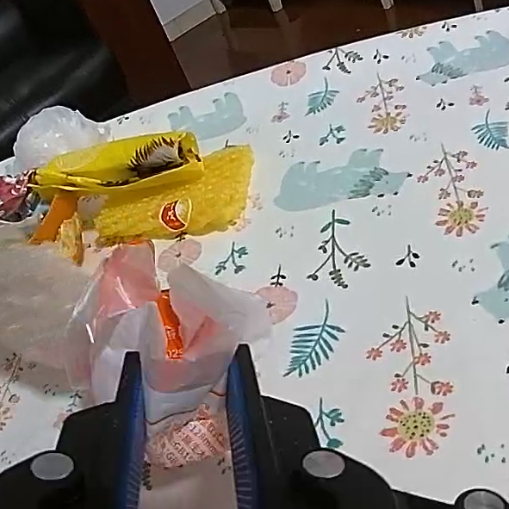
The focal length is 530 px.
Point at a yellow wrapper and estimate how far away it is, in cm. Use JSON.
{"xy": [204, 207], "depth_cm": 25.3}
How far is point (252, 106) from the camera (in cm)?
32.6
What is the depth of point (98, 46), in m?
1.257
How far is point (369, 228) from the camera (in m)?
0.213
